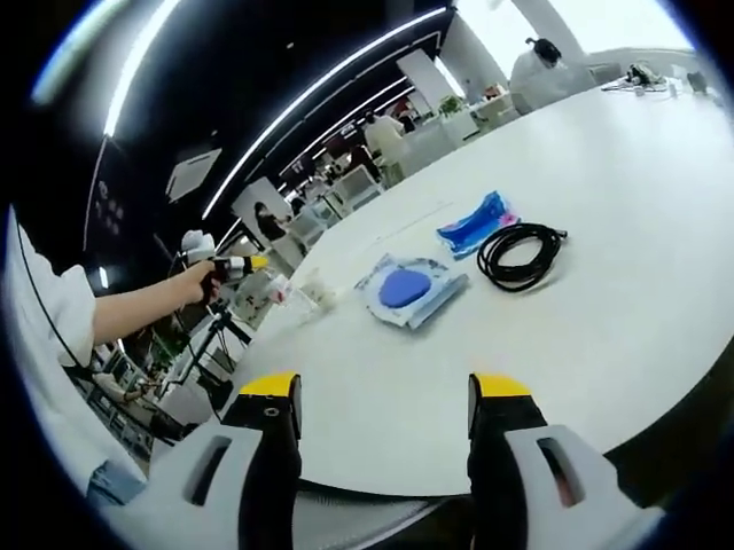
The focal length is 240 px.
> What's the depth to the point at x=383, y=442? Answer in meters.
0.20 m
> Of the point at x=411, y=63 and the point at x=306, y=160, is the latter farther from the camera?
no
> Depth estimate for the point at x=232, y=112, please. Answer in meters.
2.52 m
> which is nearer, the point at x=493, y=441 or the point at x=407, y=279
the point at x=493, y=441
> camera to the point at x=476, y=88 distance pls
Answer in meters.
4.02 m
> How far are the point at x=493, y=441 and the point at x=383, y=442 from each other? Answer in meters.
0.19 m
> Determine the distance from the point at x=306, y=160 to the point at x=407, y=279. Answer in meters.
3.76 m
